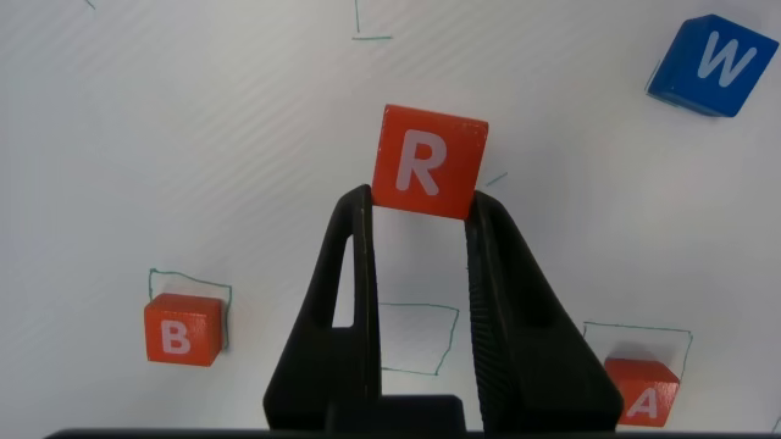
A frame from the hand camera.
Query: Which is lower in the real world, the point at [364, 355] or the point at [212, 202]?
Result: The point at [212, 202]
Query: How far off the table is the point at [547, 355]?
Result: 110 millimeters
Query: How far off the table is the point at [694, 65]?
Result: 15 millimeters
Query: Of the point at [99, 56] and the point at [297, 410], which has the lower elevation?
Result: The point at [99, 56]
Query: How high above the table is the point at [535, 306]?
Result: 96 millimeters
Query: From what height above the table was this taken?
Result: 172 millimeters
